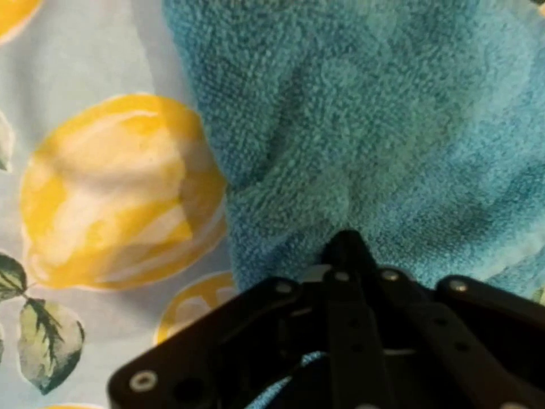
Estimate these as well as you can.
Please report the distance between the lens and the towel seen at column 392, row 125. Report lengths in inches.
6.2 in
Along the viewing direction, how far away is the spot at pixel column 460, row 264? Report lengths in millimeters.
188 mm
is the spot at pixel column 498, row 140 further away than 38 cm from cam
no
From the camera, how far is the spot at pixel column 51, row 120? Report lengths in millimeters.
131 mm
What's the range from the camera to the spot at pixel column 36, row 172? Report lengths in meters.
0.135 m
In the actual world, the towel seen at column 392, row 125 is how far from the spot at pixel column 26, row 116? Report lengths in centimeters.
12.5 cm
